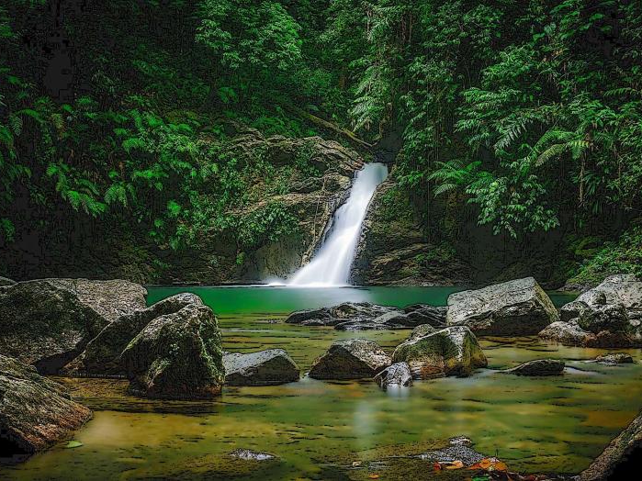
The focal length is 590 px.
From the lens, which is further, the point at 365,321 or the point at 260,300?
the point at 260,300

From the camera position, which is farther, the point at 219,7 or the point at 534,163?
the point at 219,7

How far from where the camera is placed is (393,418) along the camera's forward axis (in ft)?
11.9

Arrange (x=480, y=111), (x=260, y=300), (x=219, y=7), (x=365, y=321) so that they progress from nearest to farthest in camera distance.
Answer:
(x=365, y=321)
(x=260, y=300)
(x=480, y=111)
(x=219, y=7)

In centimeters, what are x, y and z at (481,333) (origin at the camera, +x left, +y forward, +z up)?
(-212, 776, -123)

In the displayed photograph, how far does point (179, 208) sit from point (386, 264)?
6930mm

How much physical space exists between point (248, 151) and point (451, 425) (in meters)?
18.6

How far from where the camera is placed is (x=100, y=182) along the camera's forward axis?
18566 mm

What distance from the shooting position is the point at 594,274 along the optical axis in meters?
14.1

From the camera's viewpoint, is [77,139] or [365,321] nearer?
[365,321]

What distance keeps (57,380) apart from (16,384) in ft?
5.20

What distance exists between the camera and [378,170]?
2121cm

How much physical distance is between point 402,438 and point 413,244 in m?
15.6

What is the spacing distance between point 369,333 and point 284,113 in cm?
1777

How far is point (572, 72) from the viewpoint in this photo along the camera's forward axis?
16.2 m

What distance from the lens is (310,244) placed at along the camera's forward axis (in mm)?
18999

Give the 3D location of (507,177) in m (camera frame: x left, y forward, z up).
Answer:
(-5.05, 15.93, 1.71)

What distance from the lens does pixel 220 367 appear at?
14.5ft

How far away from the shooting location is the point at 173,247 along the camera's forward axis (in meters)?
18.7

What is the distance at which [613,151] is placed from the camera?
1426cm

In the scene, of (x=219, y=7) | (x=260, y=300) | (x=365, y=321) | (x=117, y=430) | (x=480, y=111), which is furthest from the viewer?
(x=219, y=7)

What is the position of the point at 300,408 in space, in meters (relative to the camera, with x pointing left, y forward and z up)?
(0.13, 3.89, -1.11)

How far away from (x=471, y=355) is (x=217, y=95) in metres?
19.3
